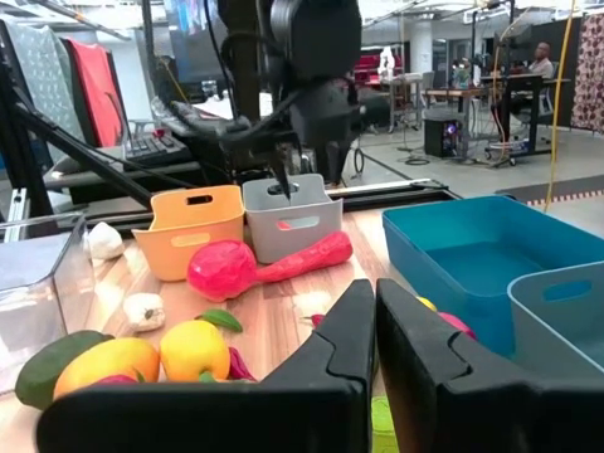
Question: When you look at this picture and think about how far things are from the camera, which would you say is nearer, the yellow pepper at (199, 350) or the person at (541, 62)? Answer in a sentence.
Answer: Between the yellow pepper at (199, 350) and the person at (541, 62), the lens is nearest to the yellow pepper.

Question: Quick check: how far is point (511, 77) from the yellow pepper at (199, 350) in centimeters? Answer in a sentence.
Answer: Measured in 3D, the distance from point (511, 77) to the yellow pepper at (199, 350) is 508.5 cm.

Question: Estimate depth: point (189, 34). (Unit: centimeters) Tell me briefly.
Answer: Looking through the camera, point (189, 34) is about 139.2 cm away.

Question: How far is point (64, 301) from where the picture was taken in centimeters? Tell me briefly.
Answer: Along the camera's viewing axis, point (64, 301) is 40.1 cm out.

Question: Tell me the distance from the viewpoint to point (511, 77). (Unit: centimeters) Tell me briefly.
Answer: The depth at point (511, 77) is 442.8 cm.

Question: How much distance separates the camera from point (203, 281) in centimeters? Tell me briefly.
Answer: Looking through the camera, point (203, 281) is about 47.7 cm away.

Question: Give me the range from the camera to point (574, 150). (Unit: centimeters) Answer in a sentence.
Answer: From where the picture was taken, point (574, 150) is about 508.5 cm away.

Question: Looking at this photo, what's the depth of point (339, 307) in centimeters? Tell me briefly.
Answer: The image puts point (339, 307) at a depth of 8.6 cm.

